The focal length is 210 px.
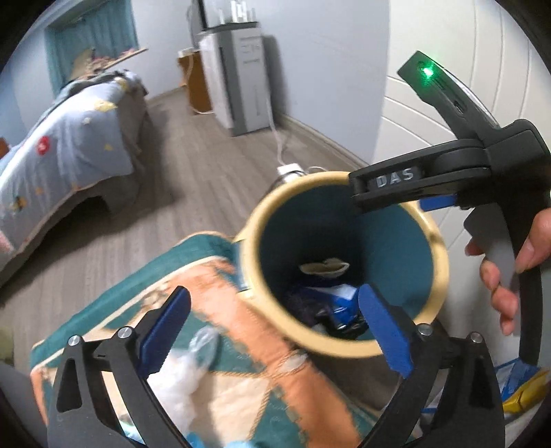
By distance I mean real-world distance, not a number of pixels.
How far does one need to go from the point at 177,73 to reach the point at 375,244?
326.9 cm

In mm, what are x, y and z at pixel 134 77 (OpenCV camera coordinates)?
(-1049, -1117, 1008)

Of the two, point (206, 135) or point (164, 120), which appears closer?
point (206, 135)

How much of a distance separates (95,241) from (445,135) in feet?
3.593

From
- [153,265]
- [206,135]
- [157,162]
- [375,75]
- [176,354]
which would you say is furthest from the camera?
[206,135]

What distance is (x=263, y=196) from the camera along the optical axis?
0.694 m

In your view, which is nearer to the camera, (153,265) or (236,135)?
(153,265)

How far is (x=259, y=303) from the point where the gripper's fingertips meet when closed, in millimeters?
75

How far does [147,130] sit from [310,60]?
1.384m

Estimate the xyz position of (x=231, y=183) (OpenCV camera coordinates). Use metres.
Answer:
(-0.162, -0.164, 0.757)

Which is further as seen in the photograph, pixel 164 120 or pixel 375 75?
pixel 164 120

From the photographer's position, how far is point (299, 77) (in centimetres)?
73.4

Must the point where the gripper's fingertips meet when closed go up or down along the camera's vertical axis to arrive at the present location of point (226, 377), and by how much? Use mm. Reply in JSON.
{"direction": "down", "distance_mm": 112}

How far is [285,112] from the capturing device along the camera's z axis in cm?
98.0

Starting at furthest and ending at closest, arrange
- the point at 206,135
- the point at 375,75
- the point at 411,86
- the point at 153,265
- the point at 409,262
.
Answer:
1. the point at 206,135
2. the point at 375,75
3. the point at 409,262
4. the point at 153,265
5. the point at 411,86

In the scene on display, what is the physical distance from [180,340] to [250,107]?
3.439 feet

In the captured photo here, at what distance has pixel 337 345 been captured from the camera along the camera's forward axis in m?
0.161

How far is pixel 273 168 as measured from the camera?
0.797 meters

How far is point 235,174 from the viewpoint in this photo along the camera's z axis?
2.596ft

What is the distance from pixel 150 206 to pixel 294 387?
2.593 ft

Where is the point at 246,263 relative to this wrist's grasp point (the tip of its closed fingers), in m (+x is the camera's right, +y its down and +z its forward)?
(-0.032, 0.003, 0.093)

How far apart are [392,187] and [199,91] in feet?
5.358

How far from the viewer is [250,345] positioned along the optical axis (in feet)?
0.616

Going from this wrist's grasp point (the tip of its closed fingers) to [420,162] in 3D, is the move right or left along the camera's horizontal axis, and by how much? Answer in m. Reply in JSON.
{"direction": "right", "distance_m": 0.076}

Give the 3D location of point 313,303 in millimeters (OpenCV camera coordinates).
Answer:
(76, 150, 400)

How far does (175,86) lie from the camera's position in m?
2.312

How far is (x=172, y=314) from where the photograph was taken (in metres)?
0.085
